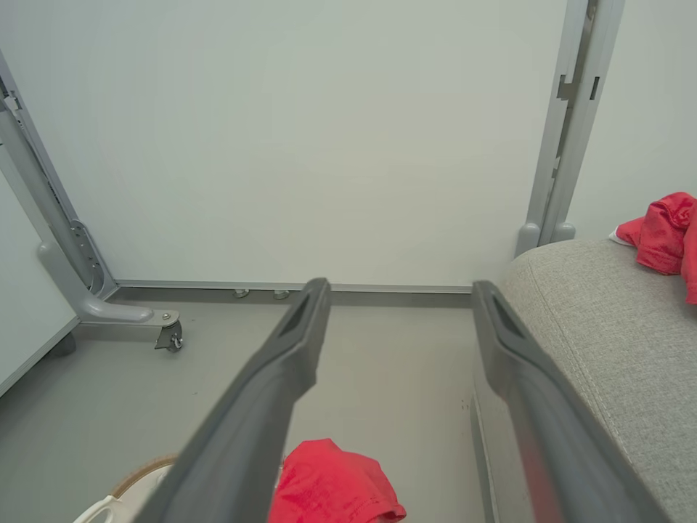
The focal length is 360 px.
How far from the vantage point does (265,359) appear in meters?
0.08

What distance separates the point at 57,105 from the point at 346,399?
763mm

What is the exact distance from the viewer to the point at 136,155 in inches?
28.68

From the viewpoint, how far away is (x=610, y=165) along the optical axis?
59.1cm

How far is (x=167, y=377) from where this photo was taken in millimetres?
745

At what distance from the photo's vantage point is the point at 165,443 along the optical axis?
622 millimetres

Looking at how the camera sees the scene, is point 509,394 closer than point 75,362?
Yes

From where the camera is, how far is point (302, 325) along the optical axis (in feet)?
0.30

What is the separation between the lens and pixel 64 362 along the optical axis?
814 millimetres

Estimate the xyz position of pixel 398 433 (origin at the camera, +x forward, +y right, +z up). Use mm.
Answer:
(583, 82, -284)

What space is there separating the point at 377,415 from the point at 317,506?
262 mm

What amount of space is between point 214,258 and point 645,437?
0.80 meters

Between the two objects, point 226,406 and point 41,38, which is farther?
point 41,38

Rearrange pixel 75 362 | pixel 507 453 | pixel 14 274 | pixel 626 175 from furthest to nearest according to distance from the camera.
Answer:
pixel 75 362 → pixel 14 274 → pixel 626 175 → pixel 507 453

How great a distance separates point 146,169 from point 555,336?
2.533 feet

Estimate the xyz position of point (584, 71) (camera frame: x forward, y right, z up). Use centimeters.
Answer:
(53.2, 38.2, 31.0)

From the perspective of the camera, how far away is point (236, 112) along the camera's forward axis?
65.6 cm

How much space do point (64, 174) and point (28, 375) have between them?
427 mm

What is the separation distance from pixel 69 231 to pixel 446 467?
0.89 m

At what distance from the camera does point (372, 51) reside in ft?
1.87

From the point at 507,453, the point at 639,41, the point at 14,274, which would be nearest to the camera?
the point at 507,453

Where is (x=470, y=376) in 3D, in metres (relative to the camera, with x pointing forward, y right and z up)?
(0.659, 0.231, -0.220)

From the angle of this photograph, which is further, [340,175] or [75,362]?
[75,362]
